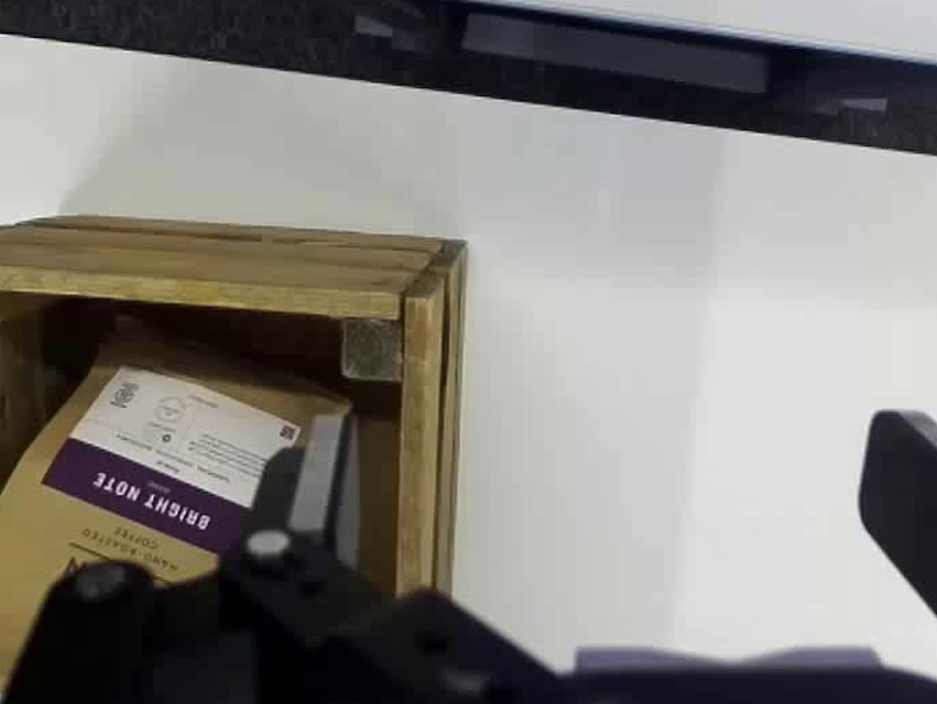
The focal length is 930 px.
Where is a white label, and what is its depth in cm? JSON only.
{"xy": [160, 421], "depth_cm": 43.1}
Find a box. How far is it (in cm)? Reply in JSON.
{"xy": [336, 306], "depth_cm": 33.1}
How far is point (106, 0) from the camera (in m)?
1.25
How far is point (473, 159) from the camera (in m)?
0.45
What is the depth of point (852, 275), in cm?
44.0
